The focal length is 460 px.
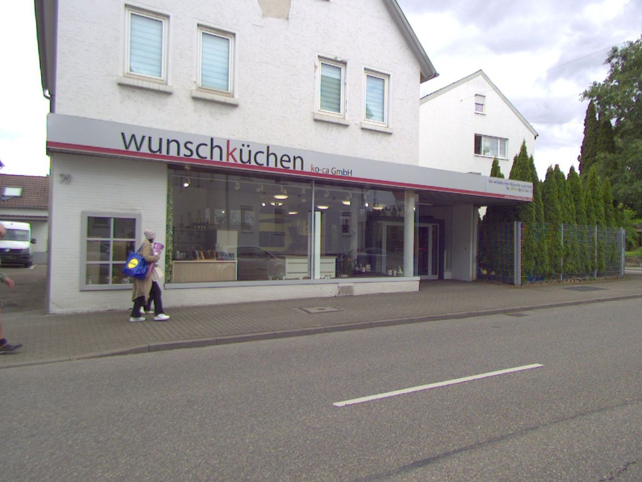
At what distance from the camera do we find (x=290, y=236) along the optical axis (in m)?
20.7

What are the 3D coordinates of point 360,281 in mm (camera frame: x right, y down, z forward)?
(1083, 1064, 12457)

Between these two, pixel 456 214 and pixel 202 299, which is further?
pixel 456 214

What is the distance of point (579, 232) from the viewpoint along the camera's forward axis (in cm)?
1761

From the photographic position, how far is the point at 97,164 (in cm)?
937

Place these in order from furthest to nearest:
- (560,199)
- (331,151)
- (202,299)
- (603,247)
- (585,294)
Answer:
(603,247)
(560,199)
(585,294)
(331,151)
(202,299)

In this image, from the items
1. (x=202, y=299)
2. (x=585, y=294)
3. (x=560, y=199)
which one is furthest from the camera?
(x=560, y=199)

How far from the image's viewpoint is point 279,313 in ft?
30.5

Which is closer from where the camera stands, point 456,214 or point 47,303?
point 47,303

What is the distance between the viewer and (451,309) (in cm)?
1009

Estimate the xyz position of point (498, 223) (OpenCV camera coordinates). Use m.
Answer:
(6.50, -0.62, 16.52)

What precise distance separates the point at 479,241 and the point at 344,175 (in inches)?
320

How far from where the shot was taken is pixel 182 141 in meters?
9.76

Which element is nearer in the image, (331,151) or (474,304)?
(474,304)

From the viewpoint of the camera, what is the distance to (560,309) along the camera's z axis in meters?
10.9

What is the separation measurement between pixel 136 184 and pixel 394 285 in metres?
7.13

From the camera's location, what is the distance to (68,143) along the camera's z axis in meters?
8.68

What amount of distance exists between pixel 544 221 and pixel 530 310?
7.37m

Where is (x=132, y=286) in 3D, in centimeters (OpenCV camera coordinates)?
(-337, 79, 848)

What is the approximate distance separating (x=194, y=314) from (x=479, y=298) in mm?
7041

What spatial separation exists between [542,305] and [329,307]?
17.9ft

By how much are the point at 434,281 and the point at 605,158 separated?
48.5 ft

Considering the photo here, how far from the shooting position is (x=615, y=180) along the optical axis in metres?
21.8
